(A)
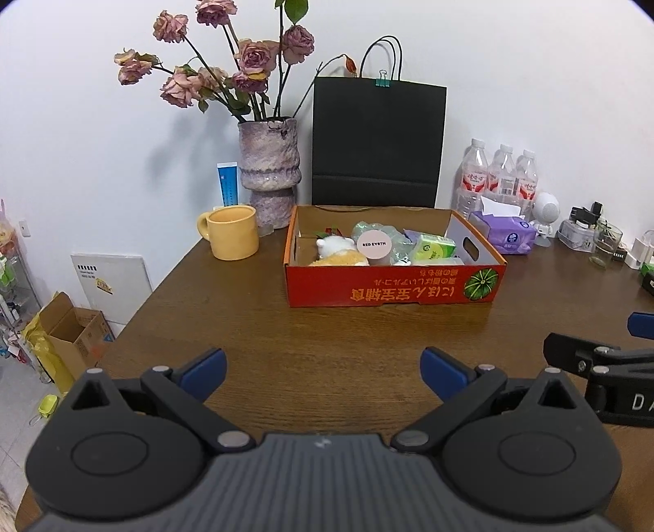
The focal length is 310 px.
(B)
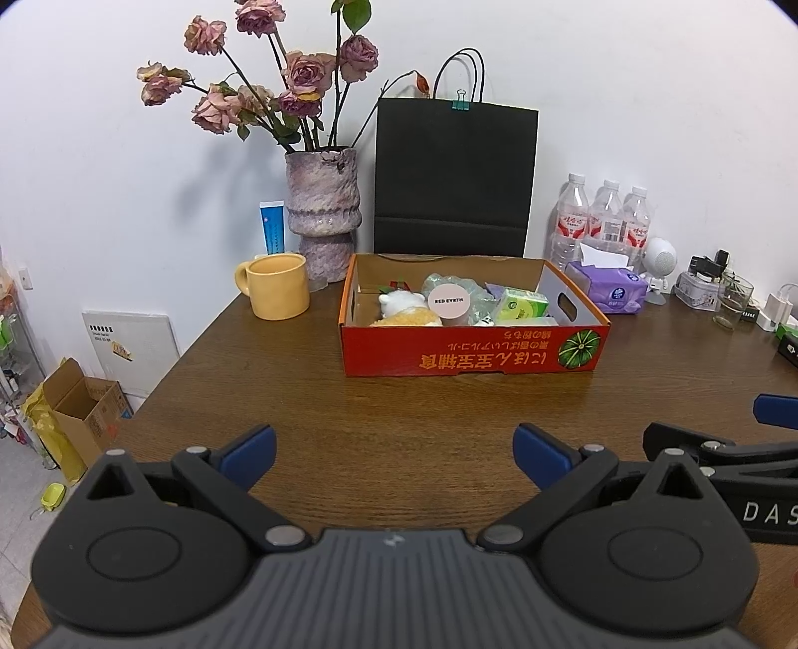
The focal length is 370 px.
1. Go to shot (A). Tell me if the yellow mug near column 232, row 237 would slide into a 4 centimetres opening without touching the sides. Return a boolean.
false
